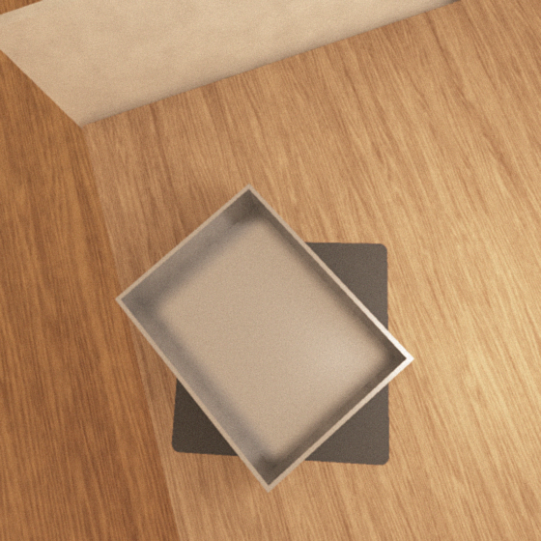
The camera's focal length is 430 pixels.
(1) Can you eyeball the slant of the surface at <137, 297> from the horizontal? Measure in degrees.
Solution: 90°
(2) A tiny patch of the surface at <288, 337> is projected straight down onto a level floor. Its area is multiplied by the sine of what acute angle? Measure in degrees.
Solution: 90°
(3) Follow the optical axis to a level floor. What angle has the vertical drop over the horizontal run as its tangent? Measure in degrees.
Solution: 78°
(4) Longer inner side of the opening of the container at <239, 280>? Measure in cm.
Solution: 36.4 centimetres
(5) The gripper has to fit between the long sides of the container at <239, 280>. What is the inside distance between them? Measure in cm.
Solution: 27.5 centimetres
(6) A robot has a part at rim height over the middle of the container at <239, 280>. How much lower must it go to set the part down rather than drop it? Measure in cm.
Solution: 9.1 centimetres
